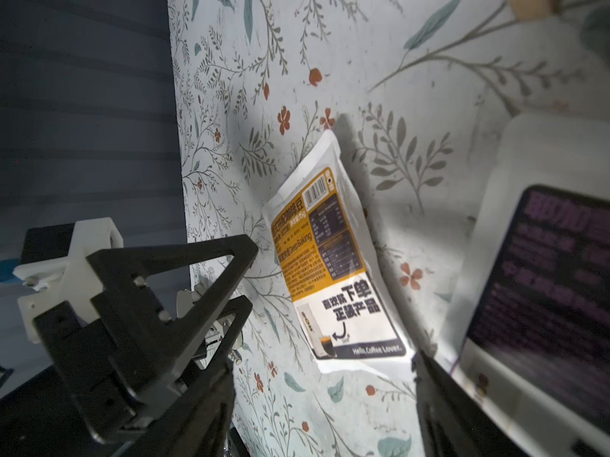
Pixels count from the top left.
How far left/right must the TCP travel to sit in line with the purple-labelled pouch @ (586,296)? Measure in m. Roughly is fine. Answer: I'd say 0.07 m right.
